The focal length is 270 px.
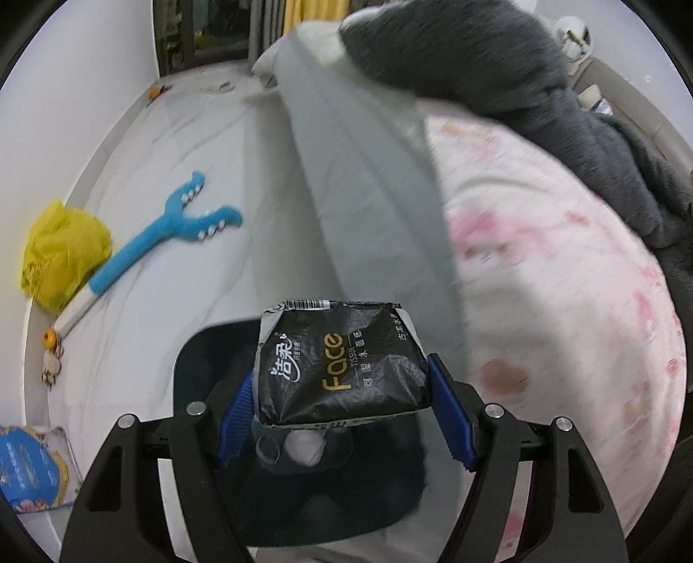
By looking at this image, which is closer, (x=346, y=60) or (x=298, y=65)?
(x=346, y=60)

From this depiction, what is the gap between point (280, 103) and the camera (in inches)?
40.18

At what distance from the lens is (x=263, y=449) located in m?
0.401

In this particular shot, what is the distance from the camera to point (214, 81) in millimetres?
1168

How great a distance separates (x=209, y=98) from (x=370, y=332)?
1.579m

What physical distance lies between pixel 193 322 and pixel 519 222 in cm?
58.1

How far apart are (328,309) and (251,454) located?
41.4cm

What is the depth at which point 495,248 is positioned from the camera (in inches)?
5.46

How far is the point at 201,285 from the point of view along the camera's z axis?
548 mm

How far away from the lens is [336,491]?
0.339 m

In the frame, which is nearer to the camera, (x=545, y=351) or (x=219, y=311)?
(x=545, y=351)

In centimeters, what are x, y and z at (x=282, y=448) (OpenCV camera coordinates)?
(-11.1, 28.7, 40.4)

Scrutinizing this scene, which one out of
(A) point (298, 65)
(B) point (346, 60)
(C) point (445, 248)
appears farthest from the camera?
(A) point (298, 65)

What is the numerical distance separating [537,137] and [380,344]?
0.864 ft

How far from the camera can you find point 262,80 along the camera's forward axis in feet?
3.006

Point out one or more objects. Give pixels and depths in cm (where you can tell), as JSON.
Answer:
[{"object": "pink patterned bed sheet", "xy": [541, 259], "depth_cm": 12.5}, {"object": "black tissue packet", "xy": [340, 374], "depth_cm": 10.1}, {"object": "blue toy", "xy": [160, 234], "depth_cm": 56.2}, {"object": "yellow bag", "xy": [60, 256]}, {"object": "dark trash bin", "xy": [208, 364], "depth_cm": 25.0}]

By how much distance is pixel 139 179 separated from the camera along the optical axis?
69.3 cm

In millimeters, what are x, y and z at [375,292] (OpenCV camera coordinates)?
(31, 6, 262)
